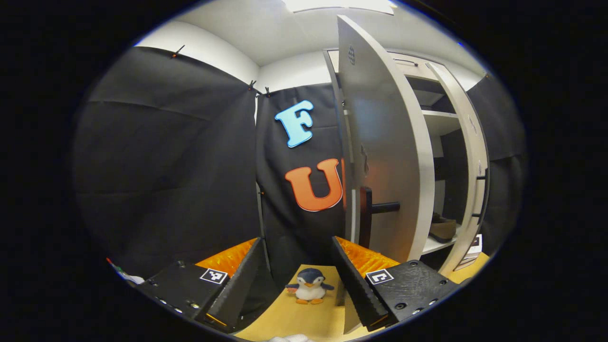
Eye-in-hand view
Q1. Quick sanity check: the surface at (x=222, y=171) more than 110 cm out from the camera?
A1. no

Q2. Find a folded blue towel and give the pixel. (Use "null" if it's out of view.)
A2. null

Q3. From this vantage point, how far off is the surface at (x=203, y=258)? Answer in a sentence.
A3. The camera is separated from the surface at (x=203, y=258) by 49.2 cm.

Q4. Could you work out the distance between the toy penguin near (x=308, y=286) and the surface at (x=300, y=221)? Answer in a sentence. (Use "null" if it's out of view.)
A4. The real-world distance between the toy penguin near (x=308, y=286) and the surface at (x=300, y=221) is approximately 50.5 cm.

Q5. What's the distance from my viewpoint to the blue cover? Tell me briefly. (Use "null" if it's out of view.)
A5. null

